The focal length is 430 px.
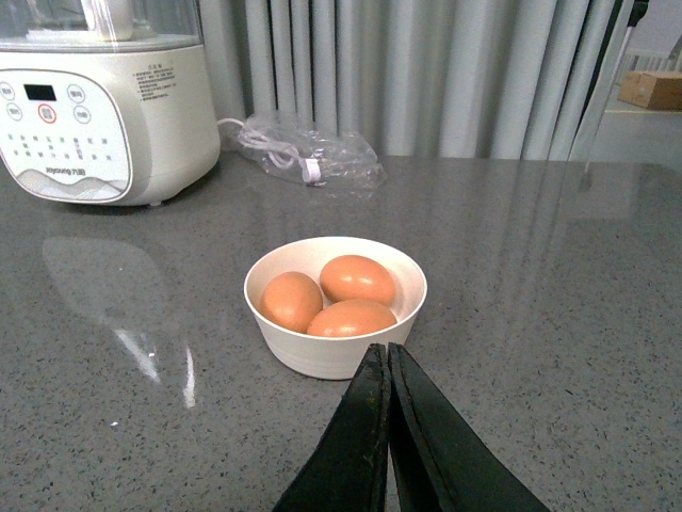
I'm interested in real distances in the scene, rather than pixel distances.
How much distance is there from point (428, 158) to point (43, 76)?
503 millimetres

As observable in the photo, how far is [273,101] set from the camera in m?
0.661

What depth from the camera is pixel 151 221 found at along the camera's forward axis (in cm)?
46.4

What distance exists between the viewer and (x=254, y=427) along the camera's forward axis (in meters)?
0.236

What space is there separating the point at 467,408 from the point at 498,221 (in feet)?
0.912

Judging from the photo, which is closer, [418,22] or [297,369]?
[297,369]

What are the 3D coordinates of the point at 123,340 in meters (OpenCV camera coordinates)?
(-0.154, 0.056, 0.297)

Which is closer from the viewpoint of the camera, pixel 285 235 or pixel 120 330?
pixel 120 330

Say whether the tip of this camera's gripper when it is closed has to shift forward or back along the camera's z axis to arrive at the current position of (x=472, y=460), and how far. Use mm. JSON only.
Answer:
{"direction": "back", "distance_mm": 36}

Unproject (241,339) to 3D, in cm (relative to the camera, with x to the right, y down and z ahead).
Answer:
(-7.1, 5.5, 29.9)

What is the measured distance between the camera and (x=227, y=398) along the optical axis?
25.4 centimetres

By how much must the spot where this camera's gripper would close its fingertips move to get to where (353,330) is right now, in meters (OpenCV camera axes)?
(-0.001, 0.017, 0.146)

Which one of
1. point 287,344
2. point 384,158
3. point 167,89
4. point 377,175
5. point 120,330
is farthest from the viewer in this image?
point 384,158

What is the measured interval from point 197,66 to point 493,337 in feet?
1.425

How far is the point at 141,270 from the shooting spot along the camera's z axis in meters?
0.378

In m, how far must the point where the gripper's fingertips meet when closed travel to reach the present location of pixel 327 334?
0.149

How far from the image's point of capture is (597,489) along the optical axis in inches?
8.12

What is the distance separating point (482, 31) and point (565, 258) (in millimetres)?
363

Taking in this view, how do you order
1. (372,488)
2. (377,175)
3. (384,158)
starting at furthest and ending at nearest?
(384,158) → (377,175) → (372,488)

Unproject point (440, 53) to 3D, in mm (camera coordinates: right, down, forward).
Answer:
(147, -309, 629)

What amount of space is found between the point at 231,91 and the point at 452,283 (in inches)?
18.86

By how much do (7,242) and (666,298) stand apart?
0.608 meters

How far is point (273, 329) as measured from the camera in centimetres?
24.2

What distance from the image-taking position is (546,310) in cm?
32.9

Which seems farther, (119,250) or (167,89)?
(167,89)

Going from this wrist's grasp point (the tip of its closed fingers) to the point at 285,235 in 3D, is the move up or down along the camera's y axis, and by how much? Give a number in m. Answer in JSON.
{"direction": "up", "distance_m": 0.050}

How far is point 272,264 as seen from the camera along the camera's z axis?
0.303 meters
